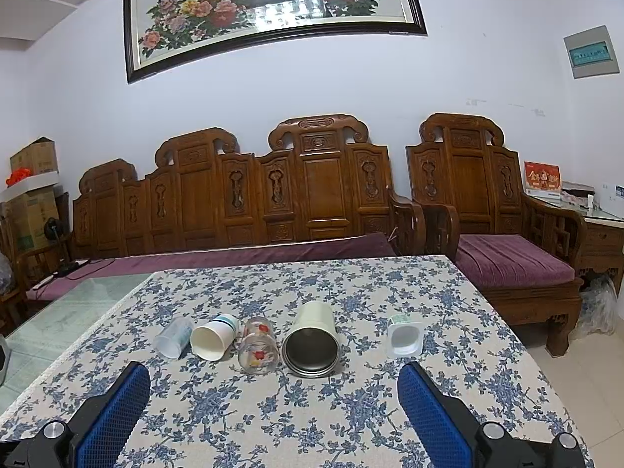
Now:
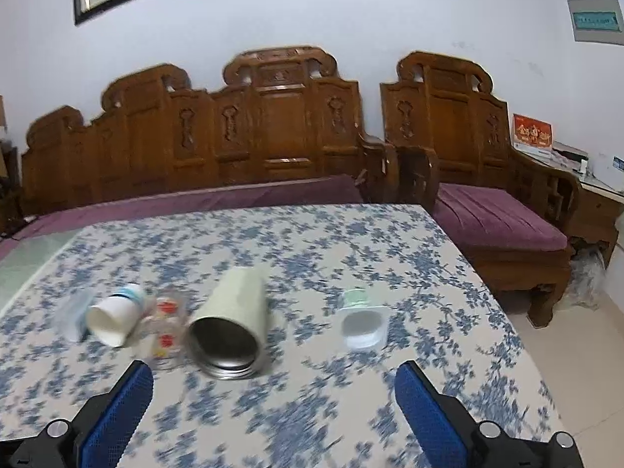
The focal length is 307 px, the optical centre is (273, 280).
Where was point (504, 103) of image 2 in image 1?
[515, 153]
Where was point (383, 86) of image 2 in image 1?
[408, 149]
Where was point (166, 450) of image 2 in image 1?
[270, 425]
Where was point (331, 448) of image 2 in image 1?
[390, 415]
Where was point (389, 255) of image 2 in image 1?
[421, 294]
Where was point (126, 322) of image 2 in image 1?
[226, 341]
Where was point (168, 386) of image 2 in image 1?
[266, 384]
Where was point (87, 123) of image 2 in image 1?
[141, 177]
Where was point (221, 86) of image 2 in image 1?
[267, 151]
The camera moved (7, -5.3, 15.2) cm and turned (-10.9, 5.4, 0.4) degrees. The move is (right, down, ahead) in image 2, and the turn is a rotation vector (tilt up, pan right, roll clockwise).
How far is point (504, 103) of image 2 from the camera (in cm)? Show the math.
Same point in image 1: (515, 153)
Lens distortion: too large to triangulate
Depth by eye ~ 102.4 cm
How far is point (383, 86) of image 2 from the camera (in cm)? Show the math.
Same point in image 1: (408, 149)
Lens distortion: too large to triangulate
Depth by eye ~ 114.7 cm
